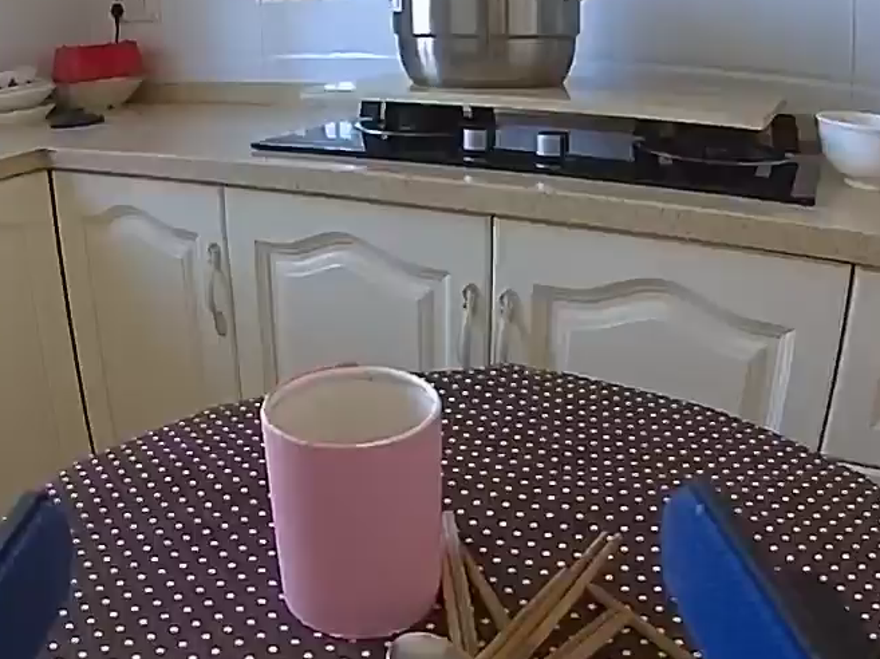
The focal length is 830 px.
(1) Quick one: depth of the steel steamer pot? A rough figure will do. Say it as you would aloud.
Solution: Forty-two inches
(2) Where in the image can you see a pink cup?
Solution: (x=352, y=498)
